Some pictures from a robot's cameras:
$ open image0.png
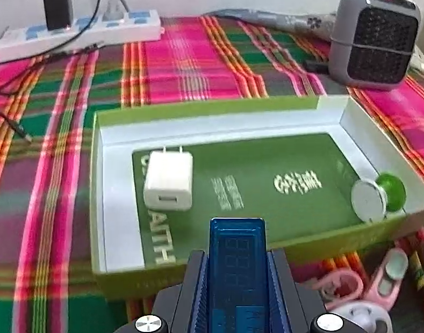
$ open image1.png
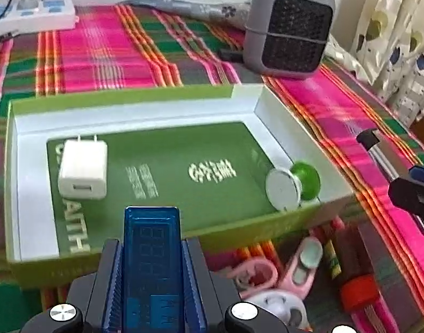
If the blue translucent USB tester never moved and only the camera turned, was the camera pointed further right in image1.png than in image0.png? yes
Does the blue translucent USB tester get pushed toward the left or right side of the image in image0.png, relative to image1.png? right
